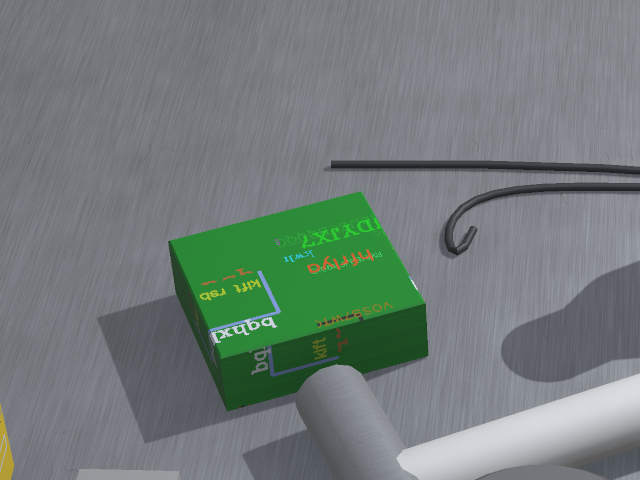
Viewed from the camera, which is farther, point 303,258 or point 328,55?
point 328,55

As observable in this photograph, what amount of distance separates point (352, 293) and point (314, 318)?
0.063ft

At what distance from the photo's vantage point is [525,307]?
0.850m

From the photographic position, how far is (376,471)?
751 mm

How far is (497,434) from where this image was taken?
2.497ft

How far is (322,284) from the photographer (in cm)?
82.7

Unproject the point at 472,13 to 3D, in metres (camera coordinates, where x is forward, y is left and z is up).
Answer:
(1.011, -0.070, 0.104)

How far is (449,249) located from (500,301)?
3.6 centimetres

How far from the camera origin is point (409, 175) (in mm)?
920

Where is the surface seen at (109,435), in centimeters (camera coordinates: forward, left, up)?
(81.2, 7.7, -7.2)

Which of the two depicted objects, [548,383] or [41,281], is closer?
[548,383]

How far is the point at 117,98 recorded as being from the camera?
0.979 metres

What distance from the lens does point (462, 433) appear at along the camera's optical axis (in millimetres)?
765

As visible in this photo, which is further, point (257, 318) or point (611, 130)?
point (611, 130)

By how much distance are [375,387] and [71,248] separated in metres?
0.153

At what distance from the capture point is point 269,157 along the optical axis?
93.7 centimetres

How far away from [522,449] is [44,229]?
249 mm
